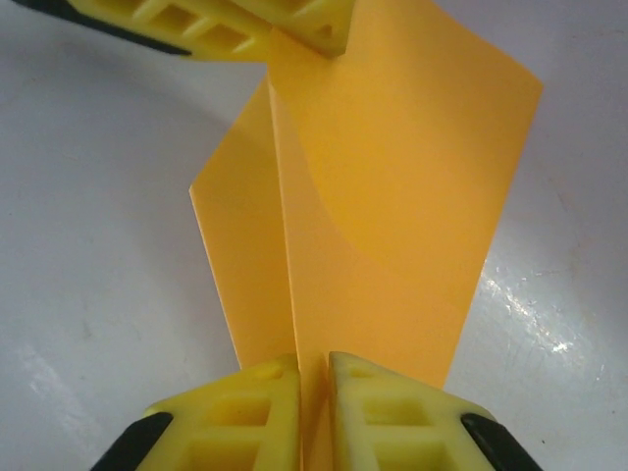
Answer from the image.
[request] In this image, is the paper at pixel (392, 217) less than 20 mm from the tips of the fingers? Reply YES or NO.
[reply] NO.
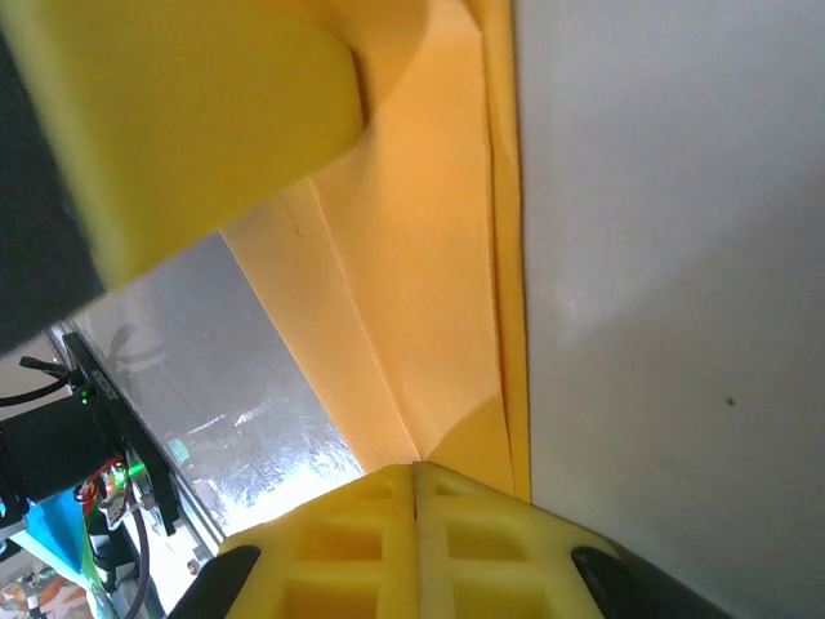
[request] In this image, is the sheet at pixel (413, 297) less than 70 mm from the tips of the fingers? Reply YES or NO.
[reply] YES.
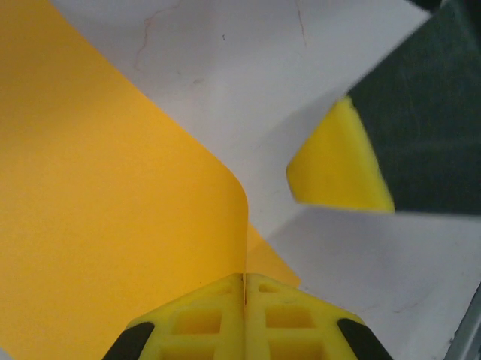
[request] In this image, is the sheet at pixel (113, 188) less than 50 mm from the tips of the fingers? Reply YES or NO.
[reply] NO.
